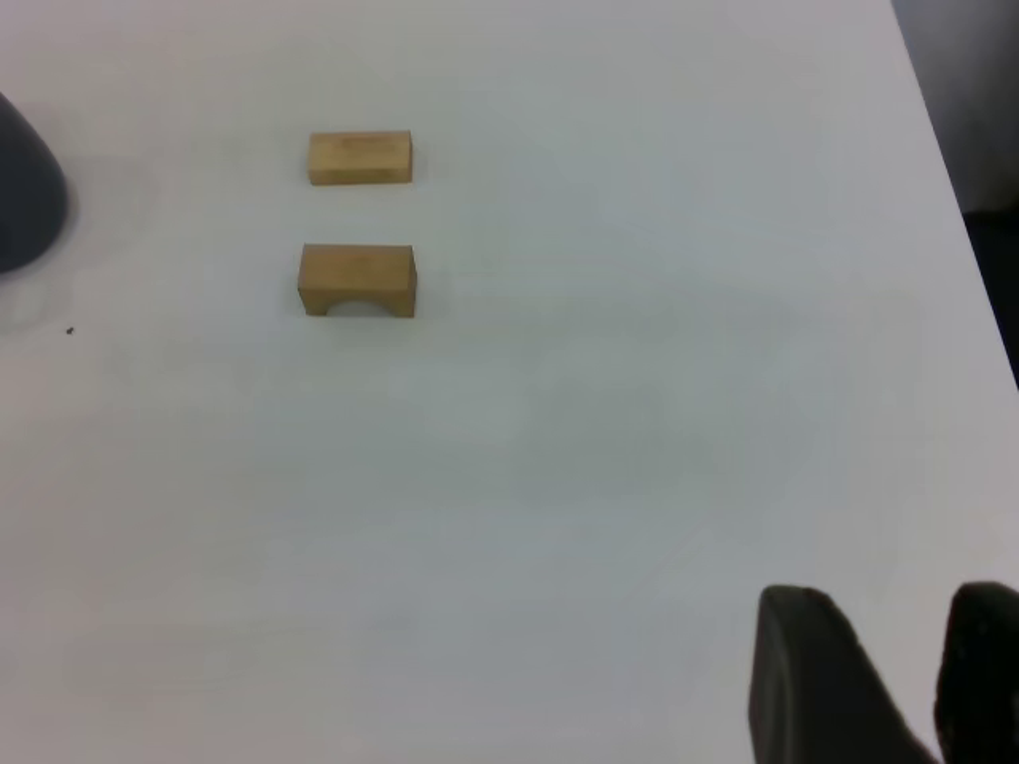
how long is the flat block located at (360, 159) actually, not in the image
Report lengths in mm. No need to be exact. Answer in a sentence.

Physically, the flat block located at (360, 159) is about 63 mm in length.

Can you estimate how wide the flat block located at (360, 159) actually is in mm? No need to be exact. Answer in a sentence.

To grasp the flat block located at (360, 159), the gripper must open about 32 mm.

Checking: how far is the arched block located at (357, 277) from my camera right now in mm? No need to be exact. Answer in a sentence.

The camera sees the arched block located at (357, 277) at a depth of 529 mm.

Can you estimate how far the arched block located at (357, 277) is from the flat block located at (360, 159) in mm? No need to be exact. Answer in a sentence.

The actual distance between the flat block located at (360, 159) and the arched block located at (357, 277) is close to 99 mm.

